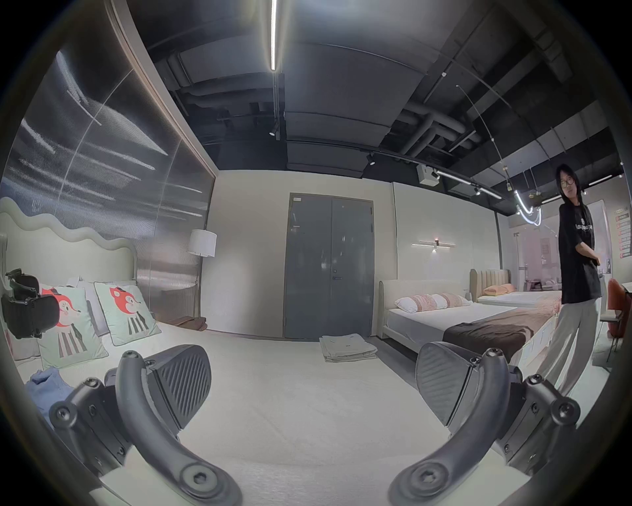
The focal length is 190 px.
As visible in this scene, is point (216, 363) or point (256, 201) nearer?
point (216, 363)

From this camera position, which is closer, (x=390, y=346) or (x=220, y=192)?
(x=390, y=346)

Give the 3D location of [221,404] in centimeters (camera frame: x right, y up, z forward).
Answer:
(-32.3, -51.3, 44.9)

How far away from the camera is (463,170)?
290.6 centimetres

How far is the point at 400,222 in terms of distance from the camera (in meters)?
3.135

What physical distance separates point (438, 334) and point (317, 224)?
229.0 centimetres

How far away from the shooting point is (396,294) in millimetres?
2721

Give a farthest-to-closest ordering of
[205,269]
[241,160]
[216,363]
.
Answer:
[241,160] > [205,269] > [216,363]

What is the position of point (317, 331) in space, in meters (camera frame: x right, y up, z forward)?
(0.016, -1.208, 2.764)

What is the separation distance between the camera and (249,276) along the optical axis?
2.742 meters

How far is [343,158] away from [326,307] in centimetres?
235.2

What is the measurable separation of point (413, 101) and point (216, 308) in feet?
14.699

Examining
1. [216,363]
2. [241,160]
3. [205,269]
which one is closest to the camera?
[216,363]

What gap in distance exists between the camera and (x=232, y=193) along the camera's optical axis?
289.3cm

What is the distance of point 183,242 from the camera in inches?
83.45

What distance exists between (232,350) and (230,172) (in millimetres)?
3051

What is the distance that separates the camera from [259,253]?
9.227 feet

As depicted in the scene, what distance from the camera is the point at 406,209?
318.6 cm

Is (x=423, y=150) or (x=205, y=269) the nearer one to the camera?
(x=205, y=269)

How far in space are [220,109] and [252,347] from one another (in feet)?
12.016

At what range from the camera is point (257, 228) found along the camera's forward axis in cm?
286.1

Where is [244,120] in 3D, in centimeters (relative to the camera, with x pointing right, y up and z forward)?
(-134.8, 250.6, 277.5)

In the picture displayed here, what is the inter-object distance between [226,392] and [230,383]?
6.8 centimetres
